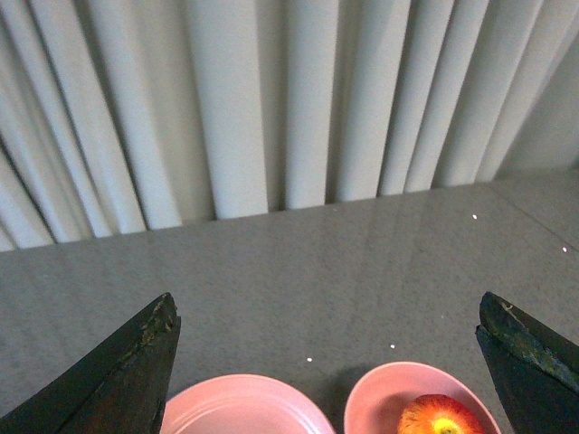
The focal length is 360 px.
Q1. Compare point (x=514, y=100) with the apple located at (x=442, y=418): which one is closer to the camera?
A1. Should be the apple located at (x=442, y=418).

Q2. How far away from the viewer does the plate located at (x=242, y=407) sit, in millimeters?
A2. The plate located at (x=242, y=407) sits about 359 millimeters away.

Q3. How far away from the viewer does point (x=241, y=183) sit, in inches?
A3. It's roughly 23.5 inches from the lens.

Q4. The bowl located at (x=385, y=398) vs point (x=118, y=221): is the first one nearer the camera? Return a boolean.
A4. true

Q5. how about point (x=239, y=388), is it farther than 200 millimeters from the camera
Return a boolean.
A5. true

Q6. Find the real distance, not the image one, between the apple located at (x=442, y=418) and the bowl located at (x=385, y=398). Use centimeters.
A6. 5.6 centimeters or so.

